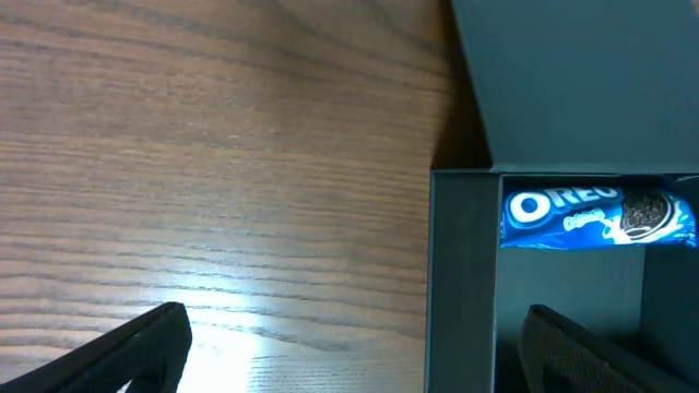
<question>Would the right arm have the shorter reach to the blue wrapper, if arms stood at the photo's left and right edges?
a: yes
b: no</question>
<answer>a</answer>
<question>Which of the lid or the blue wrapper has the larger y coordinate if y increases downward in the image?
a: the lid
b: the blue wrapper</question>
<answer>b</answer>
